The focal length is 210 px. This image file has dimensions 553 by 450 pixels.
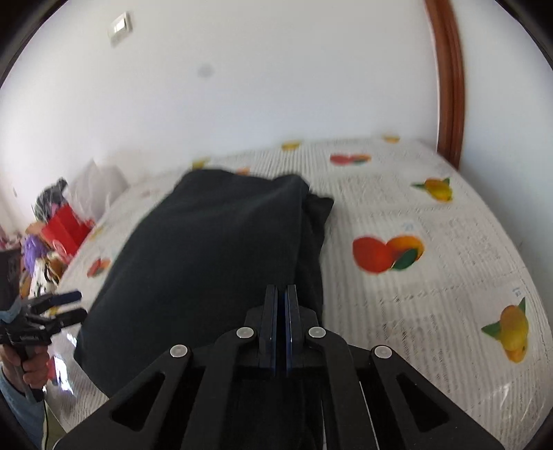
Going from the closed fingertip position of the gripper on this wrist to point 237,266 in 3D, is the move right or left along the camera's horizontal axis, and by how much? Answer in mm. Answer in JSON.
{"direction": "left", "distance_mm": 31}

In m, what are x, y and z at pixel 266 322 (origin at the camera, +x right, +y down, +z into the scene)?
(-0.005, 0.034, 0.078)

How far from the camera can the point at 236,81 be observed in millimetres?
390

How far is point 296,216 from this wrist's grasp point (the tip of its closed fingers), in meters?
0.073

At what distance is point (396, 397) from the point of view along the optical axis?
40 millimetres

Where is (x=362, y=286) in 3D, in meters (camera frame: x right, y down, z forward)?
(0.075, 0.046, 0.183)

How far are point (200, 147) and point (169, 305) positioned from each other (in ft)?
1.617

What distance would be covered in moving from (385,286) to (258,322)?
0.143m

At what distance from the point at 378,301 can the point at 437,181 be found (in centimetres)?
24.8

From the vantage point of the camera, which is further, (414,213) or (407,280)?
(414,213)

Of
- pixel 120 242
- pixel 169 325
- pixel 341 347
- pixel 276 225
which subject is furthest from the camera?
pixel 120 242

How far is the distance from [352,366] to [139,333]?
152mm

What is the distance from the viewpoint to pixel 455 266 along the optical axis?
0.167 metres

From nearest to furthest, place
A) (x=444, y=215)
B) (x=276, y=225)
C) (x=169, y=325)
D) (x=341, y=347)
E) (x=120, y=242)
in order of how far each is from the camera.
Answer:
1. (x=341, y=347)
2. (x=169, y=325)
3. (x=276, y=225)
4. (x=444, y=215)
5. (x=120, y=242)

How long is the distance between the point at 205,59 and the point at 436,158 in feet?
1.810

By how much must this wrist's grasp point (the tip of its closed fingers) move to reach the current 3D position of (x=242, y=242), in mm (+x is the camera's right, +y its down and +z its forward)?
(-29, -32, 26)

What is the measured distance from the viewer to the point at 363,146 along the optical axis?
400 mm

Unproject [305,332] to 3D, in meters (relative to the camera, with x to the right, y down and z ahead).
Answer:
(0.009, 0.036, 0.074)

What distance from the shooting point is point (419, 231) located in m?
0.212

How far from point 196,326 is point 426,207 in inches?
11.55

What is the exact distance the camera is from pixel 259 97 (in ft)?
1.367

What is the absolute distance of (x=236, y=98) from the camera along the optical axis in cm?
42.1

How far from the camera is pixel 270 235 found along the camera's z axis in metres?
0.157

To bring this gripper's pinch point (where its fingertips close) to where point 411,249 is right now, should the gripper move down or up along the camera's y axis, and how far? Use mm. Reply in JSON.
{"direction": "up", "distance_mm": 22}

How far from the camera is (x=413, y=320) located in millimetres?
145

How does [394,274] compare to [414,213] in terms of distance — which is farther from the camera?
[414,213]

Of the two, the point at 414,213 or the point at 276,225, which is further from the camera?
the point at 414,213
